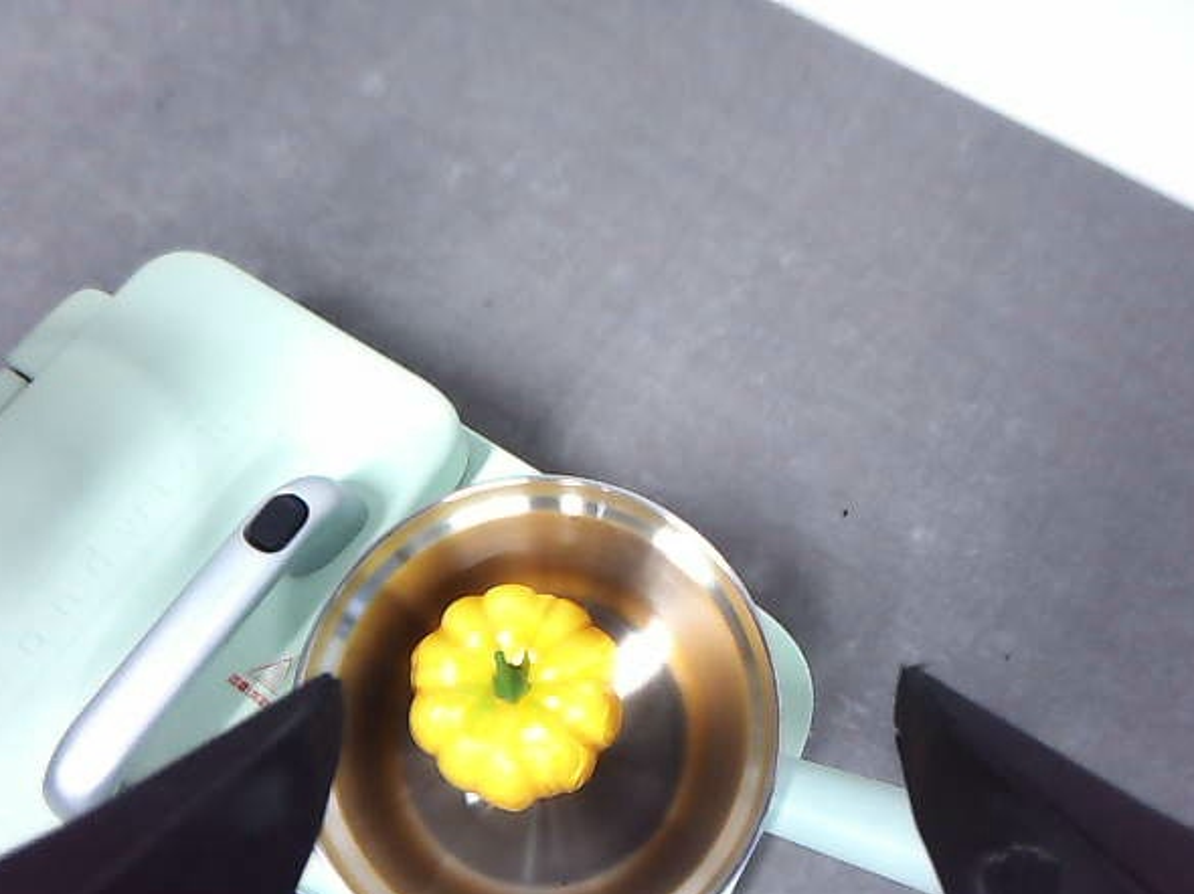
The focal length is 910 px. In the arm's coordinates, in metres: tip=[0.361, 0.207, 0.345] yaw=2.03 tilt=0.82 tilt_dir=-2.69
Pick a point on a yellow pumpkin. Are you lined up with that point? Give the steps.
Yellow pumpkin: at (515, 690)
Spot straight below the gripper: (606, 833)
Gap right in the image ≈ -0.034 m
Gap up in the image ≈ 0.045 m
Image right, in the arm's axes = (cos(yaw), sin(yaw)) = (cos(2.03), sin(2.03)) = (-0.443, 0.896)
Image up, in the arm's axes = (-sin(yaw), cos(yaw)) = (-0.896, -0.443)
Move = gap right × image right + gap up × image up = -0.034 × (-0.443, 0.896) + 0.045 × (-0.896, -0.443) = (-0.025, -0.050) m
Goal = tip + move = (0.361, 0.207) + (-0.025, -0.050) = (0.336, 0.157) m
Length of the move = √((-0.025)² + (-0.050)²) = 0.056 m
Lined up (within 0.02 m)? 0.056 ≥ 0.02, so no
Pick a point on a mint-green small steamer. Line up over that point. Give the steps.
Mint-green small steamer: at (217, 405)
Spot straight below the gripper: (606, 833)
Gap right in the image ≈ -0.162 m
Gap up in the image ≈ 0.160 m
Image right, in the arm's axes = (cos(yaw), sin(yaw)) = (cos(2.03), sin(2.03)) = (-0.443, 0.896)
Image up, in the arm's axes = (-sin(yaw), cos(yaw)) = (-0.896, -0.443)
Move = gap right × image right + gap up × image up = -0.162 × (-0.443, 0.896) + 0.160 × (-0.896, -0.443) = (-0.072, -0.216) m
Goal = tip + move = (0.361, 0.207) + (-0.072, -0.216) = (0.289, -0.009) m
Length of the move = √((-0.072)² + (-0.216)²) = 0.228 m
Lined up to begin with (within 0.02 m)? 0.228 ≥ 0.02, so no
